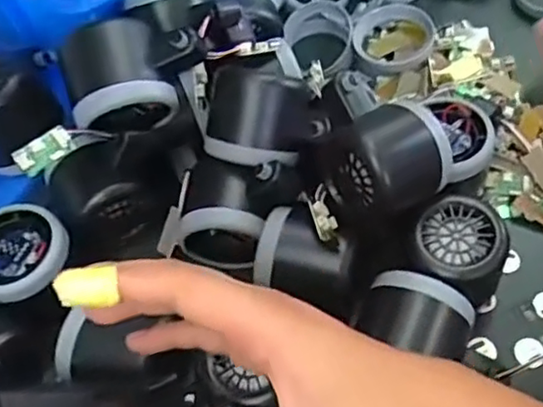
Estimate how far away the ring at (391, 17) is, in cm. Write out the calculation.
Opposite edges: (351, 39), (433, 39)
Actual size ≈ 6.1 cm
Apparent size = 433 − 351 = 82 px
Focal length ≈ 620 px
Depth = focal length × actual size ÷ apparent size = 620 × 6.1 ÷ 82 = 46.1 cm
